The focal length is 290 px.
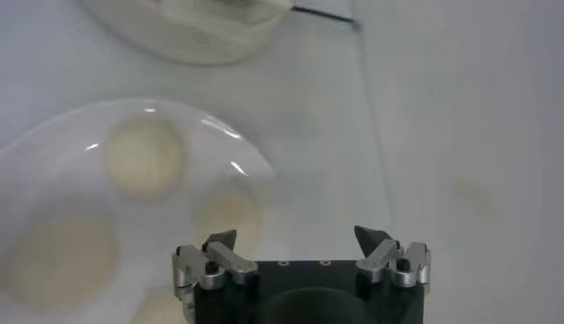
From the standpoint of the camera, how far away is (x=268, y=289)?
142 mm

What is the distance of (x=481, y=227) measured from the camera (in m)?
0.410

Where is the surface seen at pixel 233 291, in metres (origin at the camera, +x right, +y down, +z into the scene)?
(-0.025, 0.061, 0.141)

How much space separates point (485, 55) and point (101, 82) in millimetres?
489

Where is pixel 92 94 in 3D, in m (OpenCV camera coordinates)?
(-0.207, -0.079, 0.311)

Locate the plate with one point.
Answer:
(256, 158)

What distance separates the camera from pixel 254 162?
1.233 feet

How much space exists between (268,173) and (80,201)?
20.6cm

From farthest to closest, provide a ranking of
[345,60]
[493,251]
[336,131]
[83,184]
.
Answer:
[345,60], [336,131], [493,251], [83,184]

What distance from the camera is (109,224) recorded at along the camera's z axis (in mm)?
292

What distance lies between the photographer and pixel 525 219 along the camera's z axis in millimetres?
367

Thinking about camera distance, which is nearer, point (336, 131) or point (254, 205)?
point (254, 205)

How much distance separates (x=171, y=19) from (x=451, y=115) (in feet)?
1.322

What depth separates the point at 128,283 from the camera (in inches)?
11.49

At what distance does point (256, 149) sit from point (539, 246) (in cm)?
37.9

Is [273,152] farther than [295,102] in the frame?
No

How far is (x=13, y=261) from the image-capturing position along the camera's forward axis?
24.7 cm

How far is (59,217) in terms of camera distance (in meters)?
0.270
